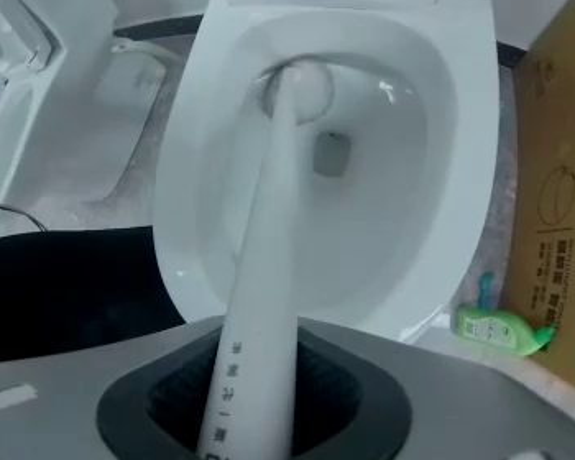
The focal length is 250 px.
Is the surface at 326,176 nearer the camera than the surface at 128,94, or is it the reverse? -> the surface at 326,176
Is the surface at 432,74 nearer the camera than the surface at 160,140, or is it the reverse? -> the surface at 432,74
Is the surface at 383,135 nearer the camera than the surface at 225,212, or is it the reverse? -> the surface at 225,212
Kindly provide the distance between the surface at 383,135 and the surface at 225,212. Give it in m. -> 0.288 m
distance the surface at 128,94 and the surface at 326,176
Give it in m. -> 0.717 m
Could you estimate how far the surface at 84,18 is from the camera (m)? -> 0.363 m
How far apart, point to point, are the surface at 84,18 and the surface at 432,74 (m)? -> 0.770 m
